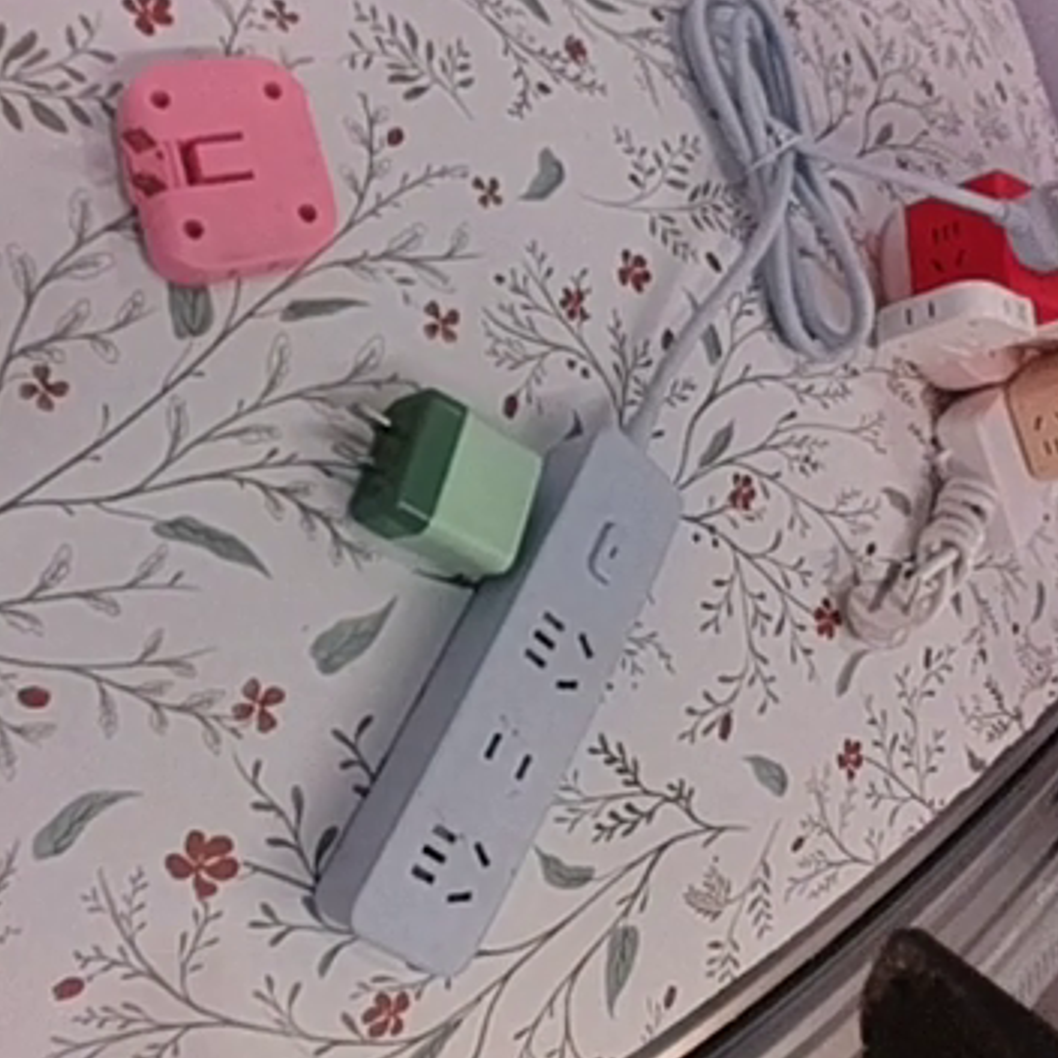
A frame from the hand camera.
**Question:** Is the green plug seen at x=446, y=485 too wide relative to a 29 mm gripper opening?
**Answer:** Yes.

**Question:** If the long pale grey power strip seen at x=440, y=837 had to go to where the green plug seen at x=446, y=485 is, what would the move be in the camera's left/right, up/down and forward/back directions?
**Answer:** Right 2 mm, up 96 mm and forward 17 mm.

